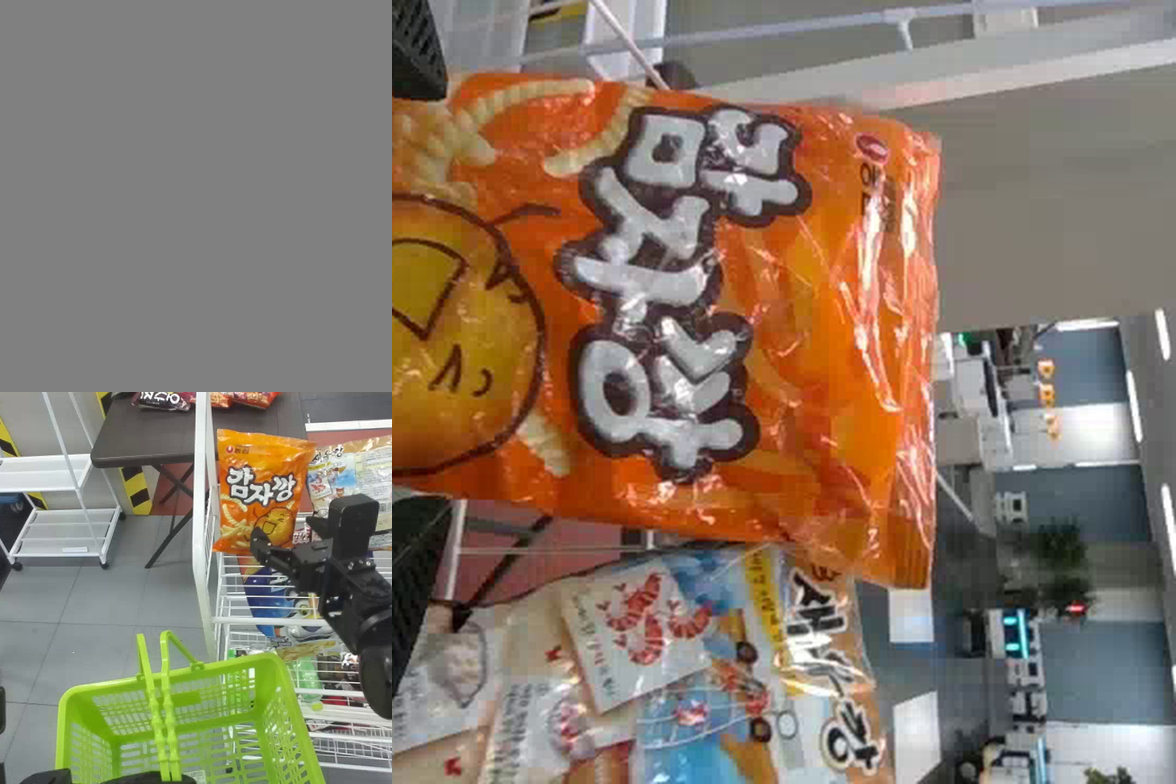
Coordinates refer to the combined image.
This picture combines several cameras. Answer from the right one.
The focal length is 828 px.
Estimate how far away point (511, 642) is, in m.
0.207
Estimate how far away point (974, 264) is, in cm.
177.2
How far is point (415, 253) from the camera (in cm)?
22.9
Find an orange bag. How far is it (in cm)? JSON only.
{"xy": [596, 300], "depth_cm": 23.2}
